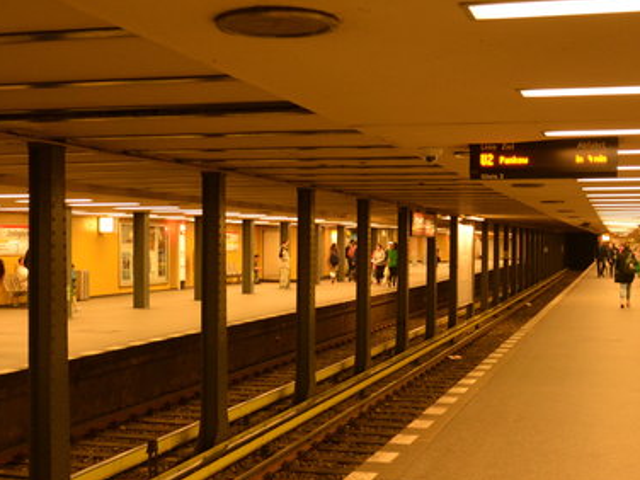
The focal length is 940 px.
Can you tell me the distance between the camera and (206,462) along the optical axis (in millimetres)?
8790

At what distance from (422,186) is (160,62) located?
8984 mm

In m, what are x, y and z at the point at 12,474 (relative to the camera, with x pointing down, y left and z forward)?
(2.44, 3.20, 9.60)

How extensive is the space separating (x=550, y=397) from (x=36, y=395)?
6.73 metres

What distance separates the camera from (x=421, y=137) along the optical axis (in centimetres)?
725

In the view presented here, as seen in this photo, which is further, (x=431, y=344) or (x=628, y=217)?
(x=628, y=217)

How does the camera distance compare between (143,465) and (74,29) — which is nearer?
(74,29)

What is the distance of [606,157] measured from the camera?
784 centimetres

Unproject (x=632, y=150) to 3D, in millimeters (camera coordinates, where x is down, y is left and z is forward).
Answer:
(-827, -2909, 8942)

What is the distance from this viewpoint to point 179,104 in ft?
18.7

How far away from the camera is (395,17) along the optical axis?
139 inches

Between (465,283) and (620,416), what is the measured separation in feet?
40.8

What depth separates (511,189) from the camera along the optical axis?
45.5 feet

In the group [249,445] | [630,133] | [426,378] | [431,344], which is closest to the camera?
[630,133]

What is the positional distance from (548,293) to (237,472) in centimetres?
3116

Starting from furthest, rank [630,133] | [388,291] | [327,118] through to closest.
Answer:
[388,291], [630,133], [327,118]

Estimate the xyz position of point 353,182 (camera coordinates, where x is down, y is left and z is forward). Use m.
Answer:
(-0.74, -0.43, 12.32)

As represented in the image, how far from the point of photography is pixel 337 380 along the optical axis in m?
15.9

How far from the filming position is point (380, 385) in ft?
46.7

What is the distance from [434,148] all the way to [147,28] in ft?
16.5

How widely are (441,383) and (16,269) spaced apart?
43.7ft

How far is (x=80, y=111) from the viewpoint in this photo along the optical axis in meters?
5.72

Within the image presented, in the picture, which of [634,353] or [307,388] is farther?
[634,353]
